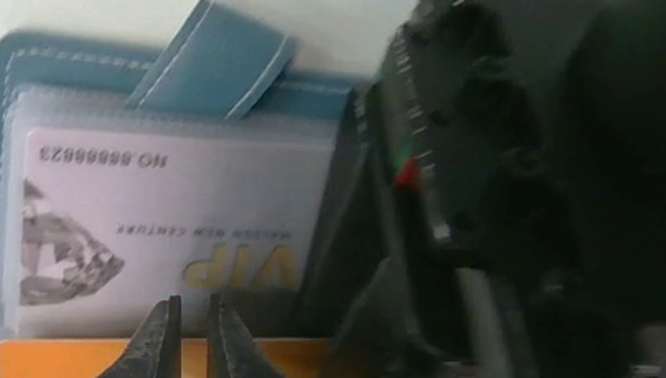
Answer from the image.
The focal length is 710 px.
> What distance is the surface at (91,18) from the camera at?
14.5 cm
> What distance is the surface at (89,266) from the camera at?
14.6 cm
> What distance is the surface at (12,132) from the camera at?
13.0 cm
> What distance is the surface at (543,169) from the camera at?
9.9 cm
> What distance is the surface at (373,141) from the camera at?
12.9 cm
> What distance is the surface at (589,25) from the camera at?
11.8 cm
